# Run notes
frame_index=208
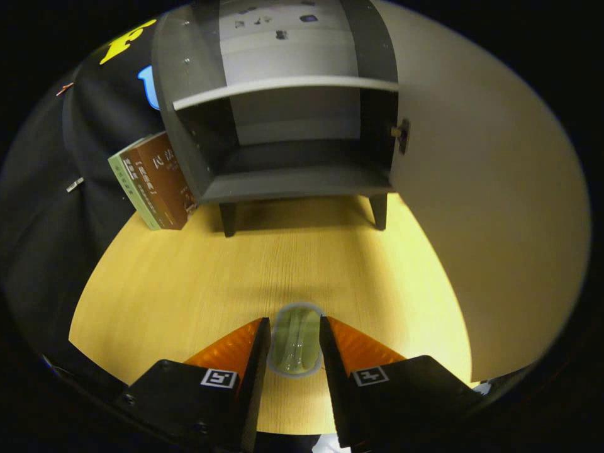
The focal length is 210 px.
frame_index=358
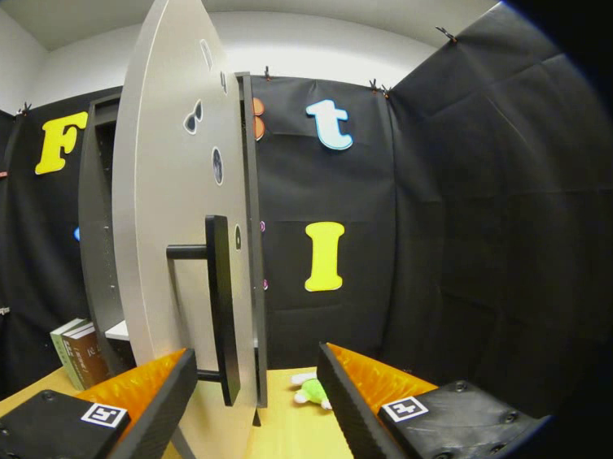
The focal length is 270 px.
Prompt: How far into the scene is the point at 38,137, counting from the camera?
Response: 59.3 cm, roughly.

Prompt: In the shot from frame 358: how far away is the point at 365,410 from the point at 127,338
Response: That's roughly 54.7 cm.

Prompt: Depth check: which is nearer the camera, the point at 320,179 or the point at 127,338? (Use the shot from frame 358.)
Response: It's the point at 127,338.

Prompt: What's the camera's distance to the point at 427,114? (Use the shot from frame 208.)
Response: I'd estimate 16.1 cm.

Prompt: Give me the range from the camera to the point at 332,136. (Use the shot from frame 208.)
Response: Depth: 50.1 cm.

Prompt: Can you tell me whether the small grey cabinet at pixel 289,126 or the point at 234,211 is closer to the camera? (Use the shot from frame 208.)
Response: I'd say the point at 234,211.

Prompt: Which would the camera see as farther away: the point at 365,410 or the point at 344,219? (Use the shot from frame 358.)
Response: The point at 344,219, it's more distant.

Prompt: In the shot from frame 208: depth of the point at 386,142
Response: 31.1 cm from the camera.

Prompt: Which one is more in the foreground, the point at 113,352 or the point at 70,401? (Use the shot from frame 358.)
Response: The point at 70,401 is closer.

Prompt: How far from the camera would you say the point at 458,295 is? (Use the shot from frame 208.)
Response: Approximately 15.0 cm.

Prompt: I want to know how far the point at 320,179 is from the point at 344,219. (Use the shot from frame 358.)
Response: That's roughly 21.9 cm.

